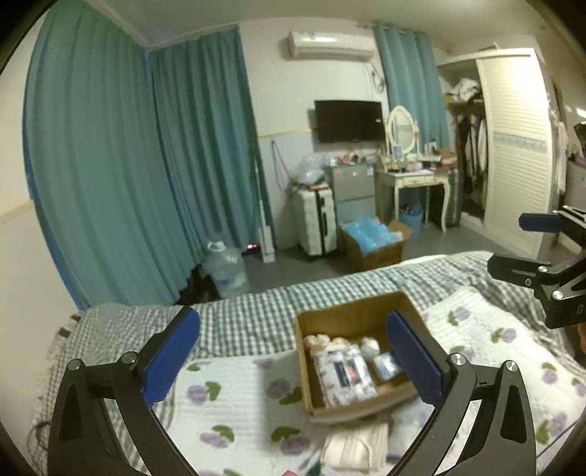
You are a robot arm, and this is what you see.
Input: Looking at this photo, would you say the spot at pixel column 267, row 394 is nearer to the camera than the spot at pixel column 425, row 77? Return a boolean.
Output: true
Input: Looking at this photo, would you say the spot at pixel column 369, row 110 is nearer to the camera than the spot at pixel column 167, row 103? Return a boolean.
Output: false
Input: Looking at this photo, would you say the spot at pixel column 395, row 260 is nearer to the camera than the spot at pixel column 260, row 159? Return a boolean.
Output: true
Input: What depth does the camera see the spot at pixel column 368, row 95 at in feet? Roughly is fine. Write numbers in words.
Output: six feet
